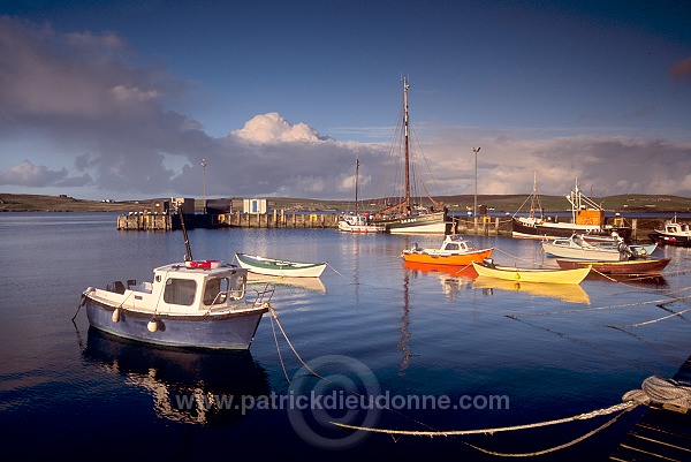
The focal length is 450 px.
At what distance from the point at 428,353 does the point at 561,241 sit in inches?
1524

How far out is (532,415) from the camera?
13742mm

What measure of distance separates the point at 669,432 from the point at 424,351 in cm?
985

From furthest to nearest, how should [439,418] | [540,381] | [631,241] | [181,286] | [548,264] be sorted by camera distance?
[631,241] → [548,264] → [181,286] → [540,381] → [439,418]

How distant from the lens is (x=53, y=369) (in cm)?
1791

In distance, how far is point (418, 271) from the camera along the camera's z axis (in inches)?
1745

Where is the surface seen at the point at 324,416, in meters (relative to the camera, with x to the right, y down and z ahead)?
(-0.65, 5.69, 13.91)

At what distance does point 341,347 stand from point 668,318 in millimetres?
19442

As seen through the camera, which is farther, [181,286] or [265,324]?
[265,324]

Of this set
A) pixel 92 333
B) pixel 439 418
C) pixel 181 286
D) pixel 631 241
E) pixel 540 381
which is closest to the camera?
pixel 439 418

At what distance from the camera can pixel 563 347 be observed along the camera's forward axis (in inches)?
798

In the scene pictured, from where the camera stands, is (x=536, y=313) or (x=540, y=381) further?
(x=536, y=313)

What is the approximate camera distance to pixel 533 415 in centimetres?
1374

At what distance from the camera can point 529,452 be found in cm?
1188

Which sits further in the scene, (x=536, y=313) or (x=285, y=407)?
(x=536, y=313)

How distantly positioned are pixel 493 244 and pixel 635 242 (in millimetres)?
23784

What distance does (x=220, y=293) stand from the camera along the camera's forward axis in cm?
1944

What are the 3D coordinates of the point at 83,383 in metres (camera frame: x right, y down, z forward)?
(-9.63, 5.58, 16.64)

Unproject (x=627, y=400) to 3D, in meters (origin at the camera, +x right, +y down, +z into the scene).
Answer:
(7.80, 4.69, 12.55)

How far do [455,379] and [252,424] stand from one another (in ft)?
24.2

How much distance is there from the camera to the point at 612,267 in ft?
135

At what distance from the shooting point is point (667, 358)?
18.8 metres

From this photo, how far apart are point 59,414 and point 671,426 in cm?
1719
